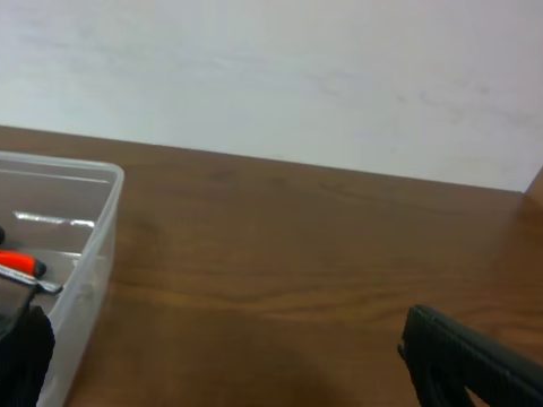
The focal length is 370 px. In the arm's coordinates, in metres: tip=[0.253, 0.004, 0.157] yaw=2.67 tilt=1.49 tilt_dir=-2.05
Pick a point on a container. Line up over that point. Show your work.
Container: pixel (86, 271)
Going straight down, the gripper lands: below the picture
Offset right in the picture ≈ -0.076 m
Offset up in the picture ≈ 0.105 m
Picture right, in the arm's axes = (cos(yaw), sin(yaw)) = (cos(2.67), sin(2.67)) = (-0.891, 0.454)
Picture up, in the arm's axes = (-sin(yaw), cos(yaw)) = (-0.454, -0.891)
Move = offset right × picture right + offset up × picture up = -0.076 × (-0.891, 0.454) + 0.105 × (-0.454, -0.891) = (0.020, -0.128) m
Target = tip + move = (0.253, 0.004) + (0.020, -0.128) = (0.273, -0.124) m
Distance to move = √(0.020² + (-0.128)²) = 0.130 m
Lined up before the move (within 0.02 m)? 0.130 ≥ 0.02, so no
